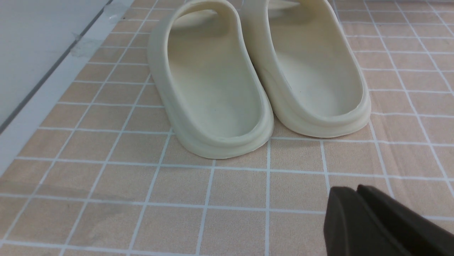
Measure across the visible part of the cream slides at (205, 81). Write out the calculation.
Actual size ~ 9.5 cm
Edges: (160, 97), (252, 65)
Size in pixels = sqrt((252 - 160)**2 + (97 - 65)**2) = 97 px
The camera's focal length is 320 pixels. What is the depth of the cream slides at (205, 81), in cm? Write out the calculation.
Distance from the camera = focal length * actual size / size in pixels = 320 * 9.5 / 97 = 31.3 cm
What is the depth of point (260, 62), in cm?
33.6
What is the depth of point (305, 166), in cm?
27.6
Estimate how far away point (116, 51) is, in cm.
42.7
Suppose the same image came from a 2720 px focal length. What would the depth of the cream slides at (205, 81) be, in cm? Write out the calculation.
Distance from the camera = focal length * actual size / size in pixels = 2720 * 9.5 / 97 = 266.4 cm
